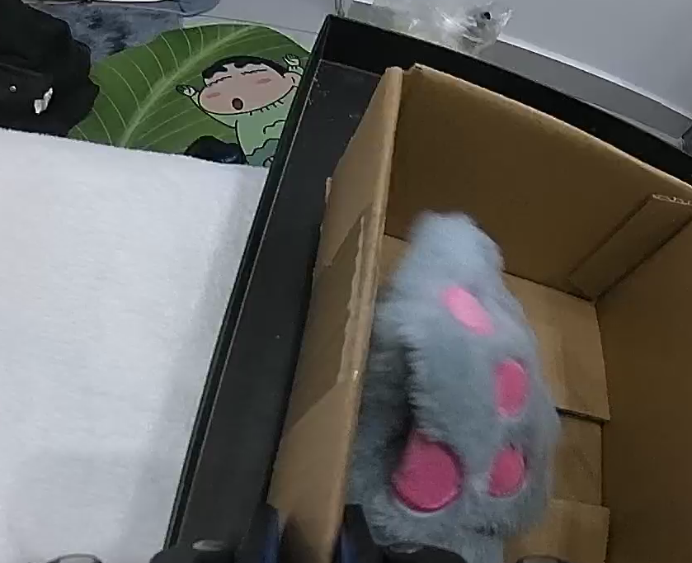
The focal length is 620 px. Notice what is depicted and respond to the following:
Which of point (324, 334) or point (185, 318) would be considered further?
point (185, 318)

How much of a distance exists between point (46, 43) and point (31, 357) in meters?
0.746

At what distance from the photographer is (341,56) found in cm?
37.0

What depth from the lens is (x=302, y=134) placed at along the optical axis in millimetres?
330

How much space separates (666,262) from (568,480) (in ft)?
0.366

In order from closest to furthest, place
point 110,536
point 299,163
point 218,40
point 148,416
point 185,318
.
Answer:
point 110,536
point 148,416
point 185,318
point 299,163
point 218,40

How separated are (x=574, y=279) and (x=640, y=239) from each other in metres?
0.044

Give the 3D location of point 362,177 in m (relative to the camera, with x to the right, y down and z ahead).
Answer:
(0.006, -0.035, 0.208)

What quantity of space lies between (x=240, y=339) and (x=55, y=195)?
11.8cm

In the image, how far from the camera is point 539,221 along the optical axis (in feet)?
0.901

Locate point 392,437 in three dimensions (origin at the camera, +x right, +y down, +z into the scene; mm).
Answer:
(15, 48, 185)

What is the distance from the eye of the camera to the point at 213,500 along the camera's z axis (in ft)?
0.698

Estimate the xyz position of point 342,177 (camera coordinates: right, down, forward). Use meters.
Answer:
(-0.001, -0.042, 0.247)

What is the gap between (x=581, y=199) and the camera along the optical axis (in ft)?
0.853

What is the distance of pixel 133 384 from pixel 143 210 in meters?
0.089

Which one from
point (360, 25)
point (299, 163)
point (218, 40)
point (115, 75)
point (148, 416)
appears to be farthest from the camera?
point (218, 40)

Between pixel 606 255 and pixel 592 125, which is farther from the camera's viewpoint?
pixel 592 125

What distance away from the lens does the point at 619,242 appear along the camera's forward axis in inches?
10.76

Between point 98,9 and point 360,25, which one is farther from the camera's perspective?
point 98,9

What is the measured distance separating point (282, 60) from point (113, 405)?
3.257 feet

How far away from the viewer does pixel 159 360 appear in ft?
0.790

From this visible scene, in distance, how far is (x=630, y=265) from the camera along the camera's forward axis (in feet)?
0.930

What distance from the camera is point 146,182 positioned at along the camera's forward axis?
28.8 centimetres
